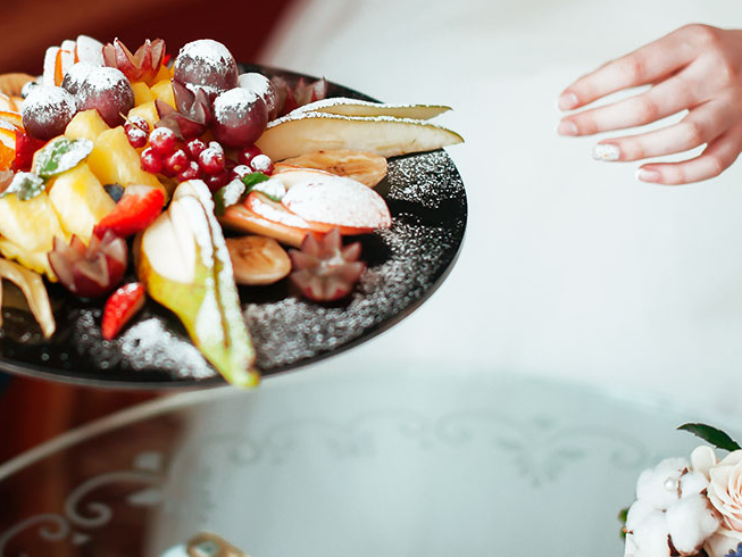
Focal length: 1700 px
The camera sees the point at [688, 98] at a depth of 0.926 m.
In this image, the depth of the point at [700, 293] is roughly 1.107 m.
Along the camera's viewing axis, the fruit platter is 0.878 m out.
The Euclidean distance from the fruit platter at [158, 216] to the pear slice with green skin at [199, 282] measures 0.059 m.
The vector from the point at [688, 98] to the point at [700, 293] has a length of 0.229 m.
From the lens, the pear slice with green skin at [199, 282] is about 0.832 m away.
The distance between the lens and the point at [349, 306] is 0.841 m.
